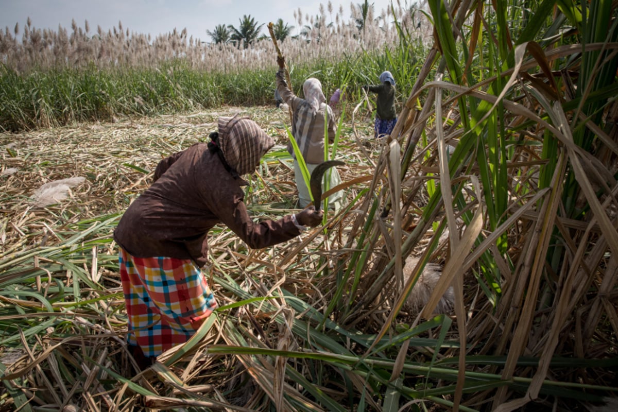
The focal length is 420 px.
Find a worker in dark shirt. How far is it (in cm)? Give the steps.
Pixel: (184, 235)
Opposite edges: (130, 349), (253, 121)
Size in pixels = √((253 − 130)² + (349 − 121)²) = 259 px
Actual size ≈ 123.5 cm
Distance = focal length × actual size ÷ size in pixels = 420 × 123.5 ÷ 259 = 200.3 cm
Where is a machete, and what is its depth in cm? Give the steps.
Pixel: (318, 180)
Opposite edges: (315, 210), (328, 160)
Size in pixels = √((328 − 315)² + (210 − 160)²) = 52 px
Actual size ≈ 23.5 cm
Distance = focal length × actual size ÷ size in pixels = 420 × 23.5 ÷ 52 = 189.8 cm
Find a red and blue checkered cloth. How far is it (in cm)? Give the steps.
Pixel: (163, 301)
Opposite edges: (148, 257), (178, 344)
Size in pixels = √((178 − 148)² + (344 − 257)²) = 92 px
Actual size ≈ 45.5 cm
Distance = focal length × actual size ÷ size in pixels = 420 × 45.5 ÷ 92 = 207.7 cm
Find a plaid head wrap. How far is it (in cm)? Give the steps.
Pixel: (243, 143)
Opposite edges: (229, 117), (254, 170)
Size in pixels = √((254 − 229)² + (170 − 117)²) = 59 px
Actual size ≈ 27.5 cm
Distance = focal length × actual size ÷ size in pixels = 420 × 27.5 ÷ 59 = 195.8 cm
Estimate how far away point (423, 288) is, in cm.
183.0
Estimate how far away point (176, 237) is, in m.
1.990
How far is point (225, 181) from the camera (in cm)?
193.0
